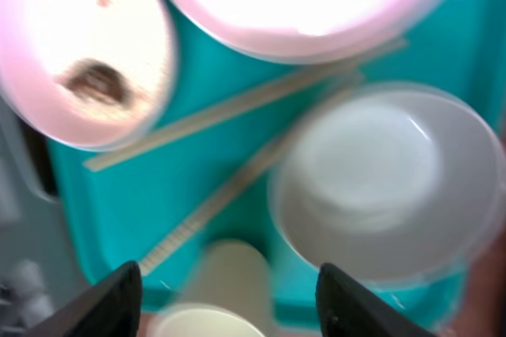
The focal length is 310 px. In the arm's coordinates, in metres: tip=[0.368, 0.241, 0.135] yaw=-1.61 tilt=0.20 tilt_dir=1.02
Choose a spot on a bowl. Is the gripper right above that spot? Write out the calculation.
Bowl: pixel (392, 183)
Going straight down, the gripper lands at: (261, 155)
Error right in the picture ≈ 0.091 m
Error up in the picture ≈ -0.014 m
Picture right, in the arm's axes = (cos(yaw), sin(yaw)) = (cos(-1.61), sin(-1.61)) = (-0.039, -0.999)
Picture up, in the arm's axes = (-sin(yaw), cos(yaw)) = (0.999, -0.039)
Move = error right × picture right + error up × picture up = 0.091 × (-0.039, -0.999) + (-0.014) × (0.999, -0.039) = (-0.018, -0.090) m
Goal = tip + move = (0.368, 0.241) + (-0.018, -0.090) = (0.350, 0.151) m
Length of the move = √((-0.018)² + (-0.090)²) = 0.092 m
Lined up (within 0.02 m)? 0.092 ≥ 0.02, so no
